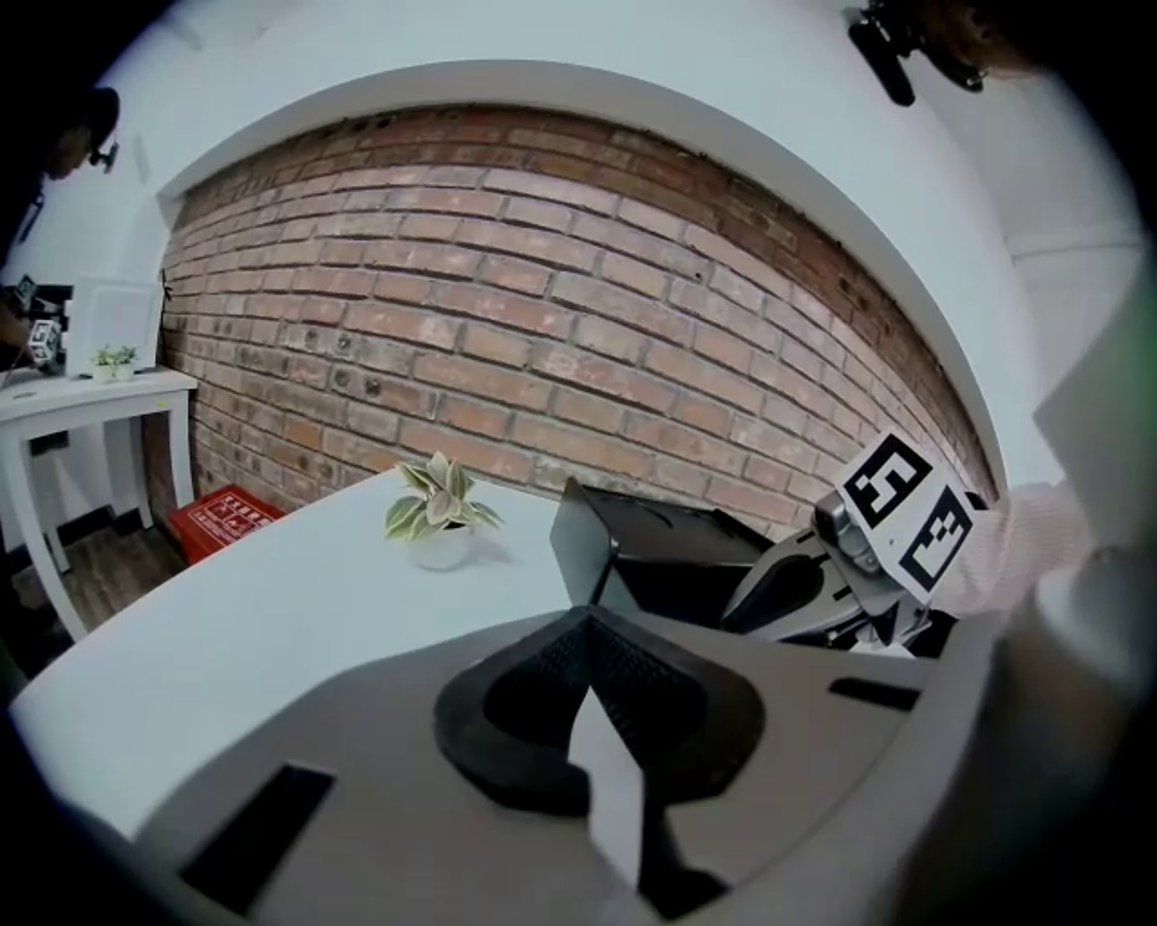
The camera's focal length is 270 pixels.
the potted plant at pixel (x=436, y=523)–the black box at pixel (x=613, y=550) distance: 12.4 centimeters.
